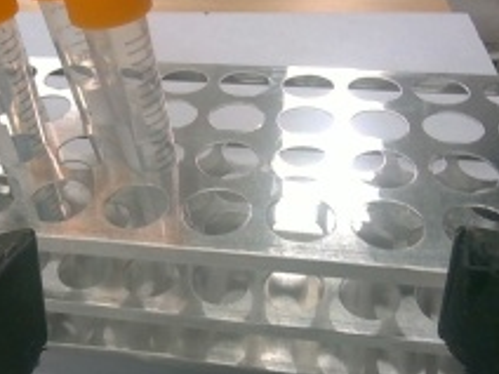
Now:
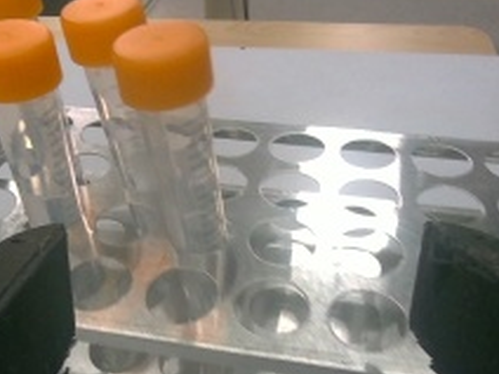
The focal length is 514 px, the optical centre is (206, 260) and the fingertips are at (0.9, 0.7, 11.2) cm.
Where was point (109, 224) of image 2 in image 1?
[71, 151]
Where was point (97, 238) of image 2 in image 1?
[60, 163]
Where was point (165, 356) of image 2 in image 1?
[127, 261]
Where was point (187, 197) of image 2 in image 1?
[140, 127]
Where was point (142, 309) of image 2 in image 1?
[101, 219]
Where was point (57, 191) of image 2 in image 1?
[24, 128]
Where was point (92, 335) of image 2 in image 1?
[57, 243]
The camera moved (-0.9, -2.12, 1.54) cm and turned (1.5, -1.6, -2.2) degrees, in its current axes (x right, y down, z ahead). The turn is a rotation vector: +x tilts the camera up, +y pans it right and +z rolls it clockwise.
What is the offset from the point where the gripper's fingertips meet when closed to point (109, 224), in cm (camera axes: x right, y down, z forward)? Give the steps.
In image 1: (71, 151)
Lens distortion: small
Corrected for the turn = (71, 151) rotated by (-1.5, 1.6, 2.2) degrees = (91, 161)
Parallax in y = 161 − 224 = -63 px
Pixels from centre = 161 − 260 = -99 px
Depth = (focal length × move down − pixels from centre × move ahead) ÷ parallax = (514 × (-2.12) − (-99) × 1.54) ÷ (-63) = (-1089.68 − (-152.46)) ÷ (-63) = -937.22 ÷ (-63) = 14.9 cm
Right of the camera = (x − centre x) × depth ÷ focal length = (109 − 206) × 14.9 ÷ 514 = -2.8 cm
Down from the camera = (y − centre y) × depth ÷ focal length = (224 − 260) × 14.9 ÷ 514 = -1.0 cm
Offset = (right, down, depth) − fingertips = (-2.8, -1.0, 14.9) − (0.9, 0.7, 11.2) = (-3.7, -1.7, 3.7) cm
Between the fingers? no
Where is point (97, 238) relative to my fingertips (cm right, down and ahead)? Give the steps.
In image 1: (60, 163)
Lens distortion: small
Corrected for the turn = (60, 163) rotated by (-1.5, 1.6, 2.2) degrees = (80, 172)
Parallax in y = 172 − 238 = -66 px
Pixels from centre = 172 − 260 = -88 px
Depth = (focal length × move down − pixels from centre × move ahead) ÷ parallax = (514 × (-2.12) − (-88) × 1.54) ÷ (-66) = (-1089.68 − (-135.52)) ÷ (-66) = -954.16 ÷ (-66) = 14.5 cm
Right of the camera = (x − centre x) × depth ÷ focal length = (97 − 206) × 14.5 ÷ 514 = -3.1 cm
Down from the camera = (y − centre y) × depth ÷ focal length = (238 − 260) × 14.5 ÷ 514 = -0.6 cm
Offset = (right, down, depth) − fingertips = (-3.1, -0.6, 14.5) − (0.9, 0.7, 11.2) = (-4.0, -1.3, 3.3) cm
Between the fingers? no
